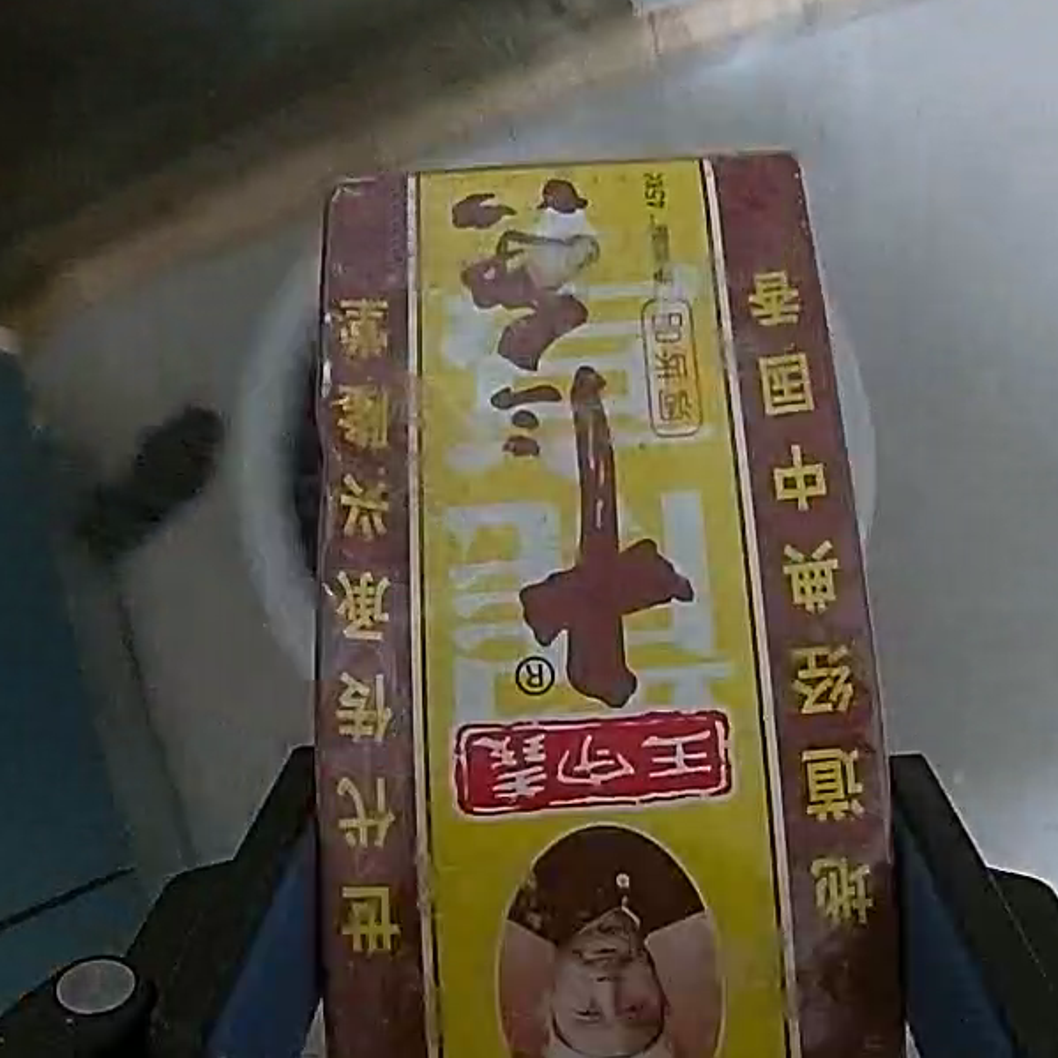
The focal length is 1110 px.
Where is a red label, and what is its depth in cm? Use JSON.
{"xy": [619, 758], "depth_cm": 10.6}
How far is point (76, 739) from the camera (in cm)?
64.3
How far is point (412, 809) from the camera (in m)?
0.103
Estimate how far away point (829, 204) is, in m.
0.567
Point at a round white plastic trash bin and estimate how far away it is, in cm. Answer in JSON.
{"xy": [276, 375], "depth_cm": 42.5}
